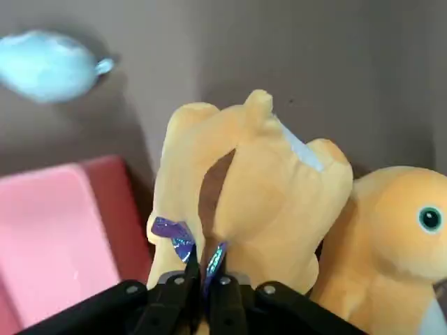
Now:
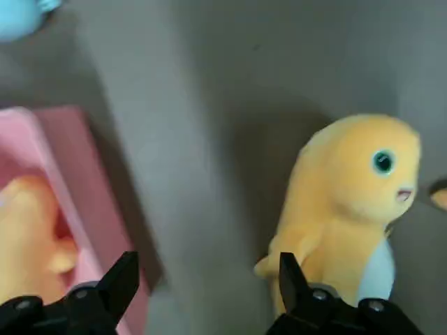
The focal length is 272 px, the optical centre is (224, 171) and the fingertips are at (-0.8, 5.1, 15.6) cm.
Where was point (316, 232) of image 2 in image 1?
[360, 289]
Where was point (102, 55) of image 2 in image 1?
[145, 109]
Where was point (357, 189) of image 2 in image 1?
[403, 246]
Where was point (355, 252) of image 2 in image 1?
[404, 314]
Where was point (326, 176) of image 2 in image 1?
[369, 230]
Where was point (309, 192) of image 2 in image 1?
[350, 246]
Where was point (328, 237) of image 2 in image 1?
[373, 296]
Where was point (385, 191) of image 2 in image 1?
[434, 249]
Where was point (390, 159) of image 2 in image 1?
[438, 215]
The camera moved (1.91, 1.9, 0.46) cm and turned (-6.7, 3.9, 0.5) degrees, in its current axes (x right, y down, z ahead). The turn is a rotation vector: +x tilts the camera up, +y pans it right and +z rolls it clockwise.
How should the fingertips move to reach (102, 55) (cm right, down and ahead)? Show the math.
Same point in image 1: (145, 109)
Lens distortion: small
Corrected for the turn = (145, 109) rotated by (6.7, -3.9, -0.5) degrees = (121, 73)
Disparity in x = 121 - 102 = 19 px
Pixels from centre = 121 - 224 = -103 px
Depth = (focal length · move right - pixels from centre · move ahead) / disparity = (272 · 1.91 - (-103) · 0.46) / 19 = (519.52 - (-47.38)) / 19 = 566.9 / 19 = 29.8 cm
Right of the camera ≈ -13.6 cm
Down from the camera ≈ -12.9 cm
From the fingertips = (right, down, depth) - fingertips = (-13.6, -12.9, 29.8) - (-0.8, 5.1, 15.6) = (-12.8, -18.0, 14.2) cm
Would the fingertips close on that exact spot? no
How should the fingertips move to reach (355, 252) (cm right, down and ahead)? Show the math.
Same point in image 1: (404, 314)
Lens distortion: small
Corrected for the turn = (404, 314) rotated by (6.7, -3.9, -0.5) degrees = (371, 270)
Disparity in y = 270 - 252 = 18 px
Pixels from centre = 270 - 171 = 99 px
Depth = (focal length · move down - pixels from centre · move ahead) / disparity = (272 · 1.9 - 99 · 0.46) / 18 = (516.8 - 45.54) / 18 = 471.26 / 18 = 26.2 cm
Right of the camera ≈ 12.8 cm
Down from the camera ≈ 7.9 cm
From the fingertips = (right, down, depth) - fingertips = (12.8, 7.9, 26.2) - (-0.8, 5.1, 15.6) = (13.6, 2.8, 10.6) cm
Would the fingertips close on that exact spot? no
